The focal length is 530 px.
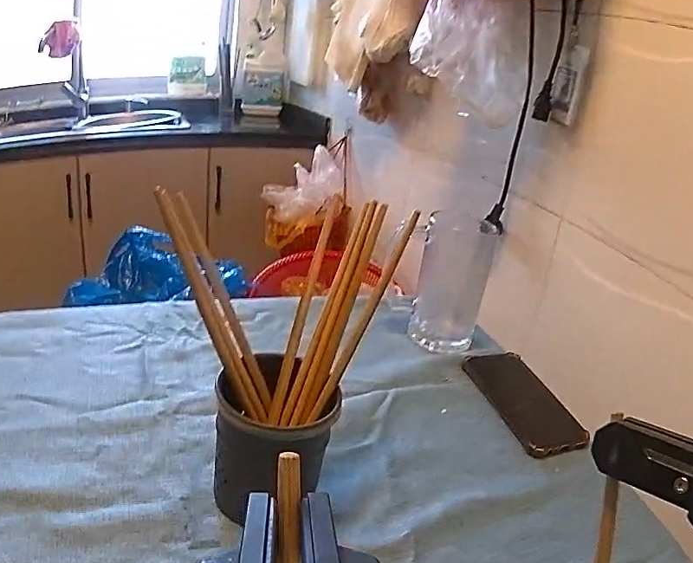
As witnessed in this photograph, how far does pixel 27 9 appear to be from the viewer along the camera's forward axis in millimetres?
1550

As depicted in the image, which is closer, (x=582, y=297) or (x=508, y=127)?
(x=582, y=297)

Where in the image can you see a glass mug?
[450, 284]

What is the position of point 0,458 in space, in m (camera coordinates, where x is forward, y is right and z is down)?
(0.346, -0.278, 0.134)

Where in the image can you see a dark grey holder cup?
(277, 440)

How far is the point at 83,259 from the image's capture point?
1.41 metres

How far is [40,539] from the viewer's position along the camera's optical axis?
0.29 m

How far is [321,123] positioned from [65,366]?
123.8cm

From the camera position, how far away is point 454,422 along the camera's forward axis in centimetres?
49.5

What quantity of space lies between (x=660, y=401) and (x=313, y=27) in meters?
1.41

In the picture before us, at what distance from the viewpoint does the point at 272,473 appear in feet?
1.04

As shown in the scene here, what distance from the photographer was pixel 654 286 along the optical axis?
56.6 cm

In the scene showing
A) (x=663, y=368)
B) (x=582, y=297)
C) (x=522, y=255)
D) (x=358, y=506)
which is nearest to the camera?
(x=358, y=506)

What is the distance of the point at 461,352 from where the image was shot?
623mm

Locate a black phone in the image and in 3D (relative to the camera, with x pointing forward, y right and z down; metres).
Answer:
(524,401), at (0.532, 0.190, 0.120)

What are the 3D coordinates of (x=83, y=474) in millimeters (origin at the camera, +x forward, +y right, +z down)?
(354, -201, 143)

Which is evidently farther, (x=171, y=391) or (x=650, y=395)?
(x=650, y=395)

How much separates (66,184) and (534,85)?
1.19 m

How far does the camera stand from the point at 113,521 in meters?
0.32

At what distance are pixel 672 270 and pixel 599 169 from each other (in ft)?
0.56
